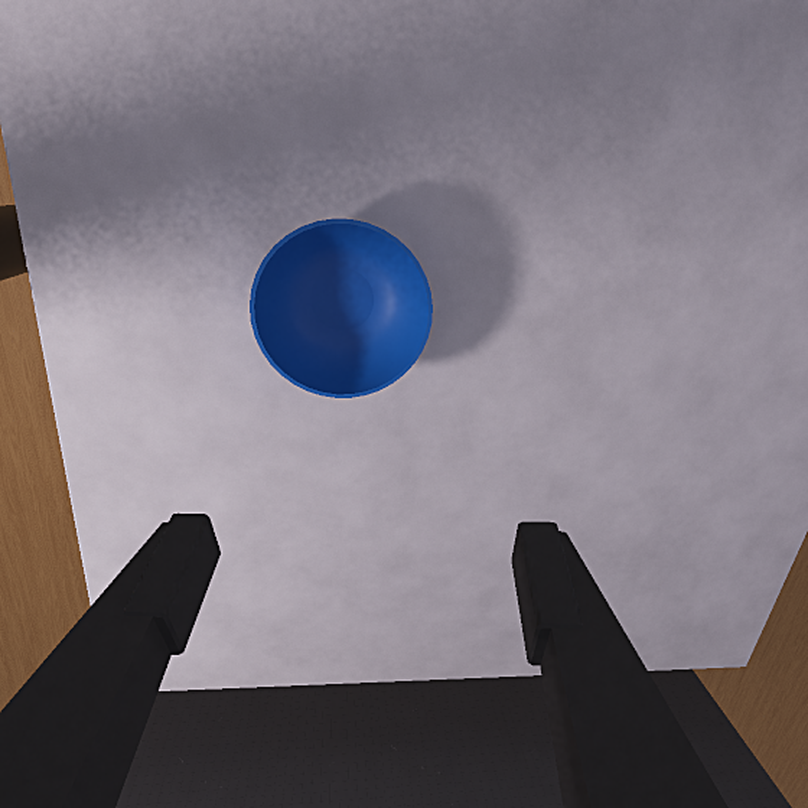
Tool tip moves 17 cm along its heading. Still short of the bowl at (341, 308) afterwards? (yes/no)

Yes.

Must the end effector translate rightward to align with the bowl? (yes/no)

No.

How far is the point at (538, 75) in front of your fingers, counting only the gripper's forward direction? Roughly is fine.

Around 36 cm.

what's the side-to-side gap from the fingers to the point at (538, 75)
Roughly is fine.

9 cm to the right.

Which way, and how far, should the hand shift sideways to be centered on the point at (310, 5)? Roughly is fine.

6 cm to the left.

In the photo, does the point at (191, 45) appear to the left of the hand? (yes/no)

Yes.

